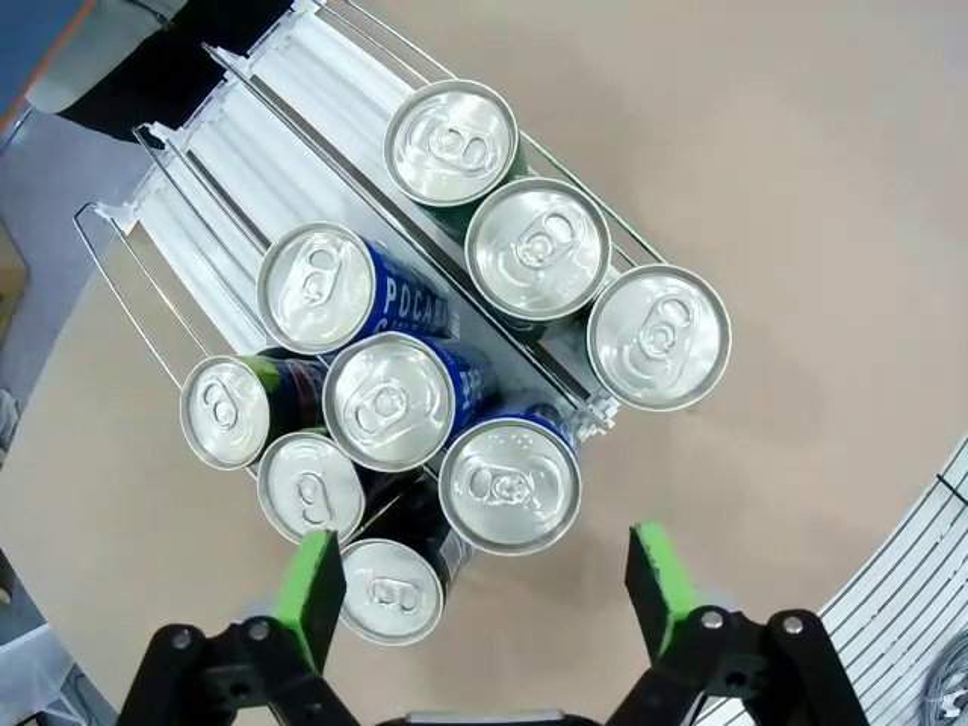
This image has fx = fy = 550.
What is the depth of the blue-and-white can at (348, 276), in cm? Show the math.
Actual span ≈ 4.4 cm
Endpoints: (341, 226), (358, 340)
Span in the image = √((358 - 341)² + (340 - 226)²) = 115 px
Distance = focal length × actual span / span in the image = 550 × 4.4 / 115 = 21.0 cm
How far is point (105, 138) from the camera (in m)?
1.381
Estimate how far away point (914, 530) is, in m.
0.423
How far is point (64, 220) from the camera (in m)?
1.406
